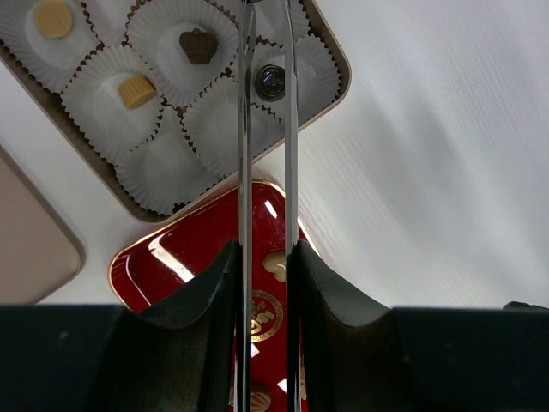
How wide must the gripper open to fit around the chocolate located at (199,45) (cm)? The chocolate located at (199,45): about 2.6 centimetres.
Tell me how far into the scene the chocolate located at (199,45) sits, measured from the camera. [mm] It's about 247 millimetres away.
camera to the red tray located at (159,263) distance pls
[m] About 0.300 metres.
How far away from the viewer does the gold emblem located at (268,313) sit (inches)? It's 12.6 inches away.
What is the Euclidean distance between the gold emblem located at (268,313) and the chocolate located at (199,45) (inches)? It's about 9.4 inches.
